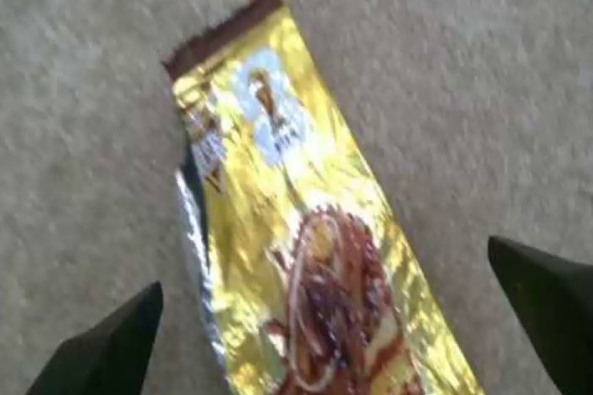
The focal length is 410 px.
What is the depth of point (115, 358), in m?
0.094
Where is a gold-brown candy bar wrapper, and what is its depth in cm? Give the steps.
Pixel: (349, 375)
Opposite edges: (213, 342), (407, 243)
Size in the image = √((407 - 213)² + (342 - 243)²) = 218 px
Real size ≈ 6.4 cm
Depth = focal length · real size / size in the image = 410 · 6.4 / 218 = 12.0 cm
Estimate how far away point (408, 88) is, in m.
0.160
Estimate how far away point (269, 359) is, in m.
0.111
